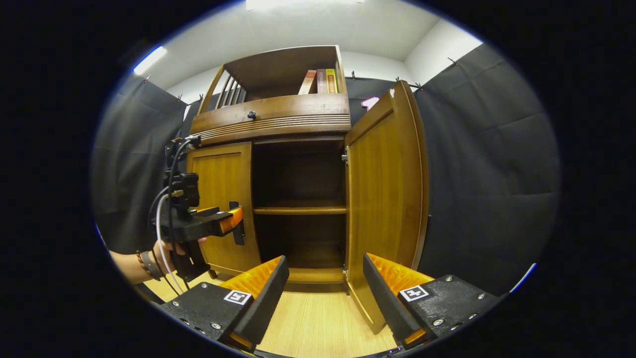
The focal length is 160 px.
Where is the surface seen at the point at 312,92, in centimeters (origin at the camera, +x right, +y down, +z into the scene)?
(-2.6, -41.7, 54.8)

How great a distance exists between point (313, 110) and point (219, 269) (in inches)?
23.28

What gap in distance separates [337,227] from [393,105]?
2.234 feet

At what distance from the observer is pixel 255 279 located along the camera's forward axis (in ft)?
0.304

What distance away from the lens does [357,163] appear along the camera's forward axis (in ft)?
1.047

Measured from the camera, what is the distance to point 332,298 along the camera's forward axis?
39.9 cm

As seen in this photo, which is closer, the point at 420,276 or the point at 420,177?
the point at 420,276

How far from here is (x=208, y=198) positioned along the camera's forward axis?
0.336 metres

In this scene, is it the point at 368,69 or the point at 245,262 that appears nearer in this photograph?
the point at 245,262

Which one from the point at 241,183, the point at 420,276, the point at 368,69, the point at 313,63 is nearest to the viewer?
the point at 420,276

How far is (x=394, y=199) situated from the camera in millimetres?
180

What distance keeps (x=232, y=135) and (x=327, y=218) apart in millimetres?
571

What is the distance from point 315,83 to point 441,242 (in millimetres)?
1143

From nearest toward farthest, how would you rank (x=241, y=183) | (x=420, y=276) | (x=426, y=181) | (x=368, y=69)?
(x=420, y=276), (x=426, y=181), (x=241, y=183), (x=368, y=69)

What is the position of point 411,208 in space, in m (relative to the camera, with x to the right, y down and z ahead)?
(0.096, 0.030, 0.144)

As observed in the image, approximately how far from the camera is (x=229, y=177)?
0.337 meters

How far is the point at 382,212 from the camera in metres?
0.212

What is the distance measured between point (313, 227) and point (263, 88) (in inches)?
35.68

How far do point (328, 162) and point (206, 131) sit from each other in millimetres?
529

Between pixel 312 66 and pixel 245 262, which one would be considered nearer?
pixel 245 262

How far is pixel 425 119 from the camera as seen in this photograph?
2.735 feet

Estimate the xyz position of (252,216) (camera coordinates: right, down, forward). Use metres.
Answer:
(-0.154, 0.087, 0.334)

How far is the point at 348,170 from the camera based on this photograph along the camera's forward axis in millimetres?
384
